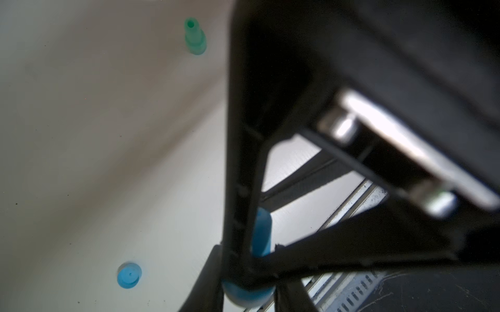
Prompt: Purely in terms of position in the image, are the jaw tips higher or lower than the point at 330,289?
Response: higher

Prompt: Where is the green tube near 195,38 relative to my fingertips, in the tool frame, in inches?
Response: left: 2.6, up: 4.4 and forward: 7.5

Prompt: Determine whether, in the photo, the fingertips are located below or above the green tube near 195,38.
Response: below

